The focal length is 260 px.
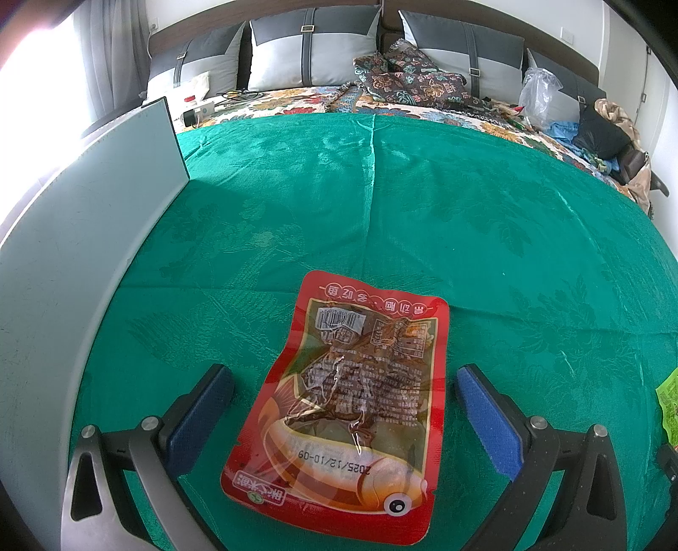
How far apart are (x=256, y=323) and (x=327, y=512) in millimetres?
94

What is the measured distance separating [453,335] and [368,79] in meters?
0.832

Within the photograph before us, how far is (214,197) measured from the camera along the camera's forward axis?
198 mm

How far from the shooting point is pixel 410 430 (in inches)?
3.42

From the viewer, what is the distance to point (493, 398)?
0.253 feet

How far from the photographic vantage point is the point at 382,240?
0.160 meters

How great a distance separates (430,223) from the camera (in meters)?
0.170

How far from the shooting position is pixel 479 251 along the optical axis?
6.11 inches

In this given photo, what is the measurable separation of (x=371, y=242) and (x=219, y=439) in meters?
0.137

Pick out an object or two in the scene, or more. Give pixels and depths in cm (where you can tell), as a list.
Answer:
- red snack packet [356,403]: 9.5 cm
- pale grey upright panel [76,237]
- green cloth [382,212]: 17.7 cm

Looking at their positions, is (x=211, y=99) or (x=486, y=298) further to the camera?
(x=211, y=99)

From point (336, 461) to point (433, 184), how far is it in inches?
8.35

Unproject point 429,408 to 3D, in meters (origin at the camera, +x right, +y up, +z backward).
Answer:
(0.036, -0.048, -0.094)

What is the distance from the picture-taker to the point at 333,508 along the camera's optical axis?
67mm

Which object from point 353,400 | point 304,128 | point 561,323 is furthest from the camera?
point 304,128

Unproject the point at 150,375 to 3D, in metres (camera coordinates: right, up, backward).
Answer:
(-0.103, -0.046, -0.107)

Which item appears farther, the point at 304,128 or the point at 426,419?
the point at 304,128

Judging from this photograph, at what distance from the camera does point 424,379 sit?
102 millimetres
